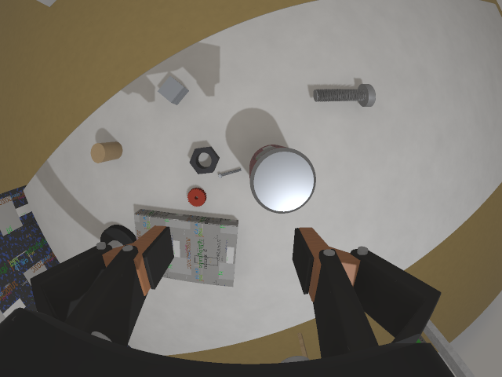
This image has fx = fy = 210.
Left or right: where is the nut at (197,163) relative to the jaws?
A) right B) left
B
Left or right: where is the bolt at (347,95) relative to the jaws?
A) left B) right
B
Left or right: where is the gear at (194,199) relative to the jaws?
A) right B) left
B
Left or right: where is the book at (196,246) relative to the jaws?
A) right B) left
B
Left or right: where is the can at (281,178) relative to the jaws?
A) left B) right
B
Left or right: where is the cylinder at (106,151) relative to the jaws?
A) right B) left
B
